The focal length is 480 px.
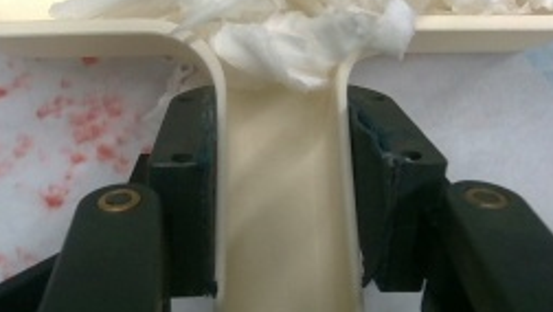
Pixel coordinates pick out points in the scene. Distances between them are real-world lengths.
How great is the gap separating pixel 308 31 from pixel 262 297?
0.054m

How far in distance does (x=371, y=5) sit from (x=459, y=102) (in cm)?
3.9

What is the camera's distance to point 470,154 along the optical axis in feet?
0.392

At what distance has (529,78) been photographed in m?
0.122

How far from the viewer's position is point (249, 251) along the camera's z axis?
9.6cm

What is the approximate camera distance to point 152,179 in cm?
7.0

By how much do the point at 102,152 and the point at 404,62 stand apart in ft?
0.255

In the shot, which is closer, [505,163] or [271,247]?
[271,247]

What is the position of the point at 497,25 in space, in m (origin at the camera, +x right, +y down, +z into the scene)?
(0.042, -0.025, 0.094)

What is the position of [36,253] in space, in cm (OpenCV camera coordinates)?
(-5.8, 2.3, 11.1)

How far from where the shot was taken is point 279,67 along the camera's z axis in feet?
0.310

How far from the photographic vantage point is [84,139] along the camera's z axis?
0.115 m

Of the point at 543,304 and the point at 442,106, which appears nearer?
the point at 543,304

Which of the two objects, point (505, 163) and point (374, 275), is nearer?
point (374, 275)

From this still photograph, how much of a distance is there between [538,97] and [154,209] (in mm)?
102

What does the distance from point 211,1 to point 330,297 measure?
0.064 metres

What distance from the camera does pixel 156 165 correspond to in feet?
0.230

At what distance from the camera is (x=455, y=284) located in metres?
0.068

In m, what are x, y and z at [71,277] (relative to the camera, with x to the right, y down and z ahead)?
(-0.023, 0.014, 0.053)

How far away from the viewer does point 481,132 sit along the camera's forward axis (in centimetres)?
12.0

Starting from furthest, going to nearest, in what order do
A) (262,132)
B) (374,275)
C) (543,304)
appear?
(262,132) → (374,275) → (543,304)

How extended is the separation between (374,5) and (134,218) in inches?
2.57

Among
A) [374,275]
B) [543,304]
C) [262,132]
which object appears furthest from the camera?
[262,132]
